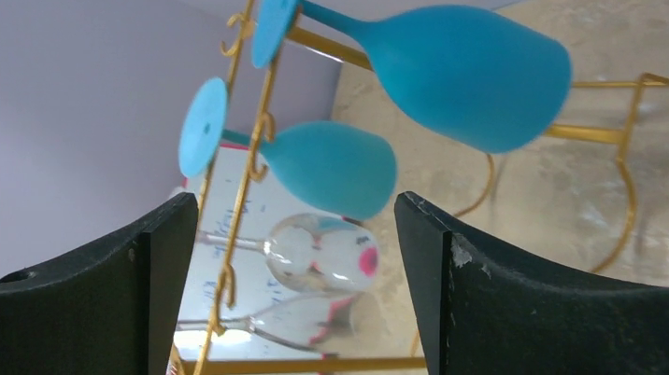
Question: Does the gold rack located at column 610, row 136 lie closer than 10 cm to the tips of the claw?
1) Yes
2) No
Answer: 2

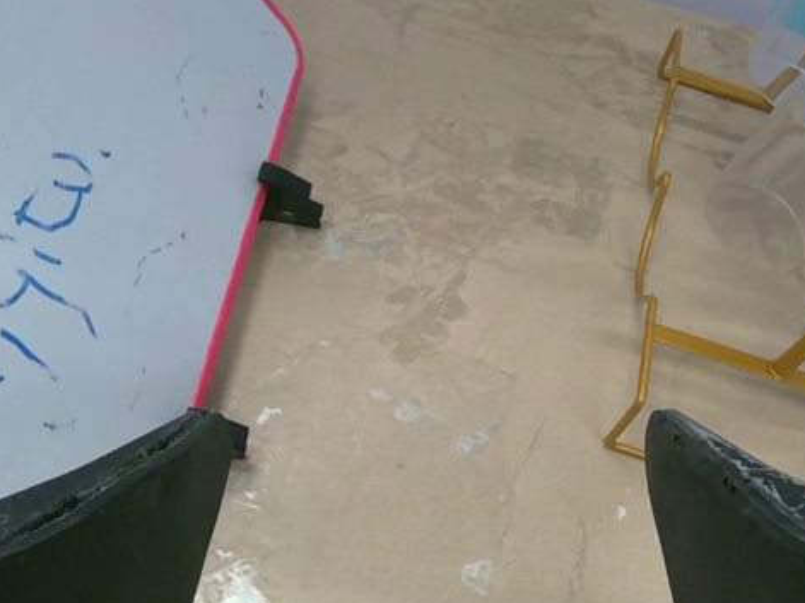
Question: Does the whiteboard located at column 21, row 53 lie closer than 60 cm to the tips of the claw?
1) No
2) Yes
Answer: 2

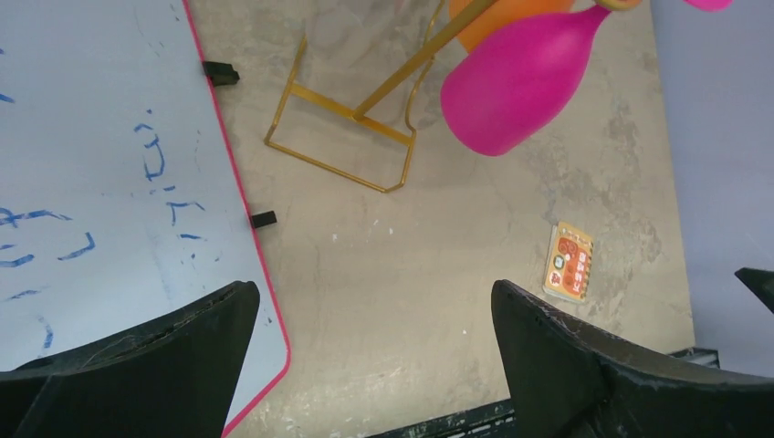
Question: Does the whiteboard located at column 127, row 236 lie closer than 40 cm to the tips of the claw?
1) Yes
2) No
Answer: 1

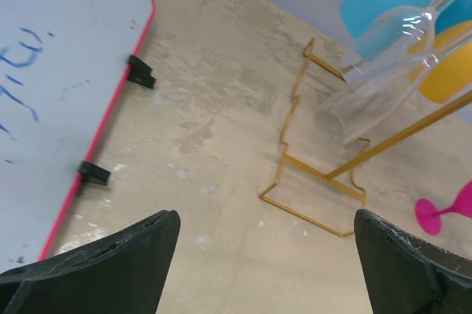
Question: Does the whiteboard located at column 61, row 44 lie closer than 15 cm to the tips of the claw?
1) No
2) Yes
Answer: 1

